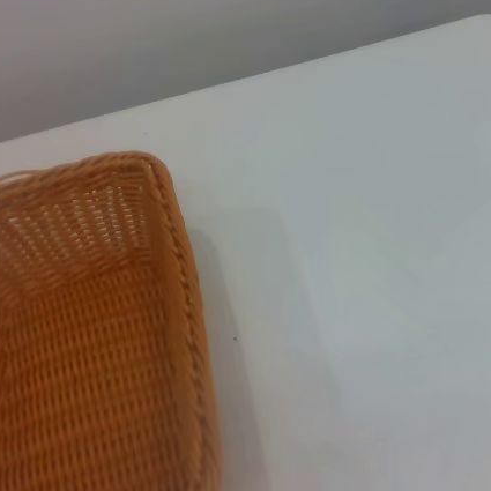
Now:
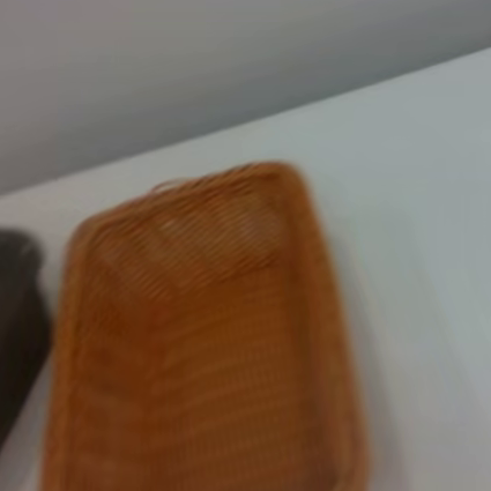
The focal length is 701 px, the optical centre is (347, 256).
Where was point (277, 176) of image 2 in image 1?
[137, 167]
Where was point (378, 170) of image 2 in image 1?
[249, 166]
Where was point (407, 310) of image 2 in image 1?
[275, 310]
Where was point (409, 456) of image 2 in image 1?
[272, 462]
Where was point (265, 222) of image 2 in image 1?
[123, 218]
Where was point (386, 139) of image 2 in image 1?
[259, 135]
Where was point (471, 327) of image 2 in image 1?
[340, 326]
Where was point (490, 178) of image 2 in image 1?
[362, 176]
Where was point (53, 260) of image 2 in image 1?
out of view
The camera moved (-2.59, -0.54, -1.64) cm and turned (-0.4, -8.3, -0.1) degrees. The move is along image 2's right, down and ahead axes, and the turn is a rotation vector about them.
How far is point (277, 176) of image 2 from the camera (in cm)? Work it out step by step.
Same point in image 1: (137, 167)
Lens distortion: small
Corrected for the turn = (137, 167) rotated by (0.4, 8.3, 0.1) degrees = (244, 165)
Shift in x = 244 − 277 = -33 px
Pixels from centre = 244 − 347 = -103 px
Depth = (focal length × move right − pixels from centre × move ahead) / shift = (701 × (-2.59) − (-103) × (-1.64)) / (-33) = (-1815.59 − 168.92) / (-33) = -1984.51 / (-33) = 60.1 cm
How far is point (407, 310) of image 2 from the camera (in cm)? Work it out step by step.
Same point in image 1: (275, 310)
Lens distortion: small
Corrected for the turn = (275, 310) rotated by (0.4, 8.3, 0.1) degrees = (377, 305)
Shift in x = 377 − 407 = -30 px
Pixels from centre = 377 − 347 = 30 px
Depth = (focal length × move right − pixels from centre × move ahead) / shift = (701 × (-2.59) − 30 × (-1.64)) / (-30) = (-1815.59 − (-49.2)) / (-30) = -1766.39 / (-30) = 58.9 cm
